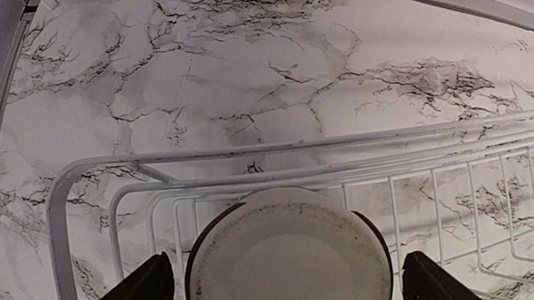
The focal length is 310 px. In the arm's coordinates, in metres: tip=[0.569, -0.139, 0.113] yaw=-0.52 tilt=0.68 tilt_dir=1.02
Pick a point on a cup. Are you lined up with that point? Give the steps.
Cup: pixel (289, 263)
Going straight down, the gripper lands at: (287, 274)
Error right in the picture ≈ 0.001 m
Error up in the picture ≈ 0.006 m
Picture right, in the arm's axes = (cos(yaw), sin(yaw)) = (cos(-0.52), sin(-0.52)) = (0.868, -0.497)
Picture up, in the arm's axes = (-sin(yaw), cos(yaw)) = (0.497, 0.868)
Move = error right × picture right + error up × picture up = 0.001 × (0.868, -0.497) + 0.006 × (0.497, 0.868) = (0.004, 0.005) m
New position = tip + move = (0.569, -0.139) + (0.004, 0.005) = (0.573, -0.134) m
Distance to move = √(0.004² + 0.005²) = 0.006 m
Lined up (within 0.02 m)? 0.006 < 0.02, so yes
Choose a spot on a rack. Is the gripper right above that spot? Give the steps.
Rack: pixel (260, 160)
Going straight down, the gripper lands at: (287, 274)
Error right in the picture ≈ -0.016 m
Error up in the picture ≈ 0.050 m
Picture right, in the arm's axes = (cos(yaw), sin(yaw)) = (cos(-0.52), sin(-0.52)) = (0.868, -0.497)
Picture up, in the arm's axes = (-sin(yaw), cos(yaw)) = (0.497, 0.868)
Move = error right × picture right + error up × picture up = -0.016 × (0.868, -0.497) + 0.050 × (0.497, 0.868) = (0.011, 0.051) m
New position = tip + move = (0.569, -0.139) + (0.011, 0.051) = (0.580, -0.088) m
Distance to move = √(0.011² + 0.051²) = 0.052 m
Lined up (within 0.02 m)? 0.052 ≥ 0.02, so no
